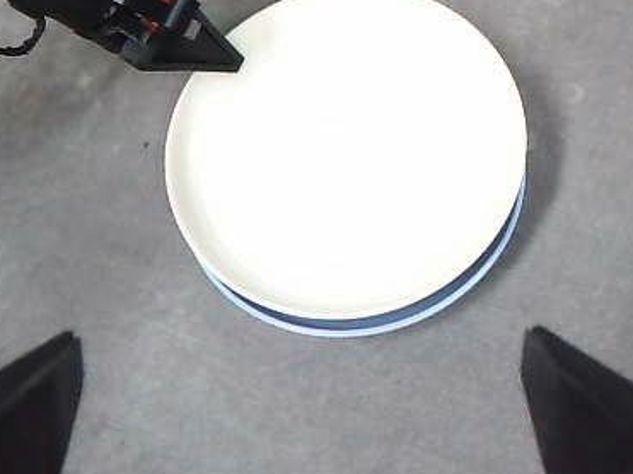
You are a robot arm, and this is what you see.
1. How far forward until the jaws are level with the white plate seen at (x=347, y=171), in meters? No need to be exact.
0.31
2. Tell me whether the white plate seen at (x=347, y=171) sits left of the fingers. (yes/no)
no
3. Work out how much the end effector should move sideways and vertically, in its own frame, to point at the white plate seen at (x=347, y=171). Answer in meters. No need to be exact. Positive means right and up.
0.03, -0.09
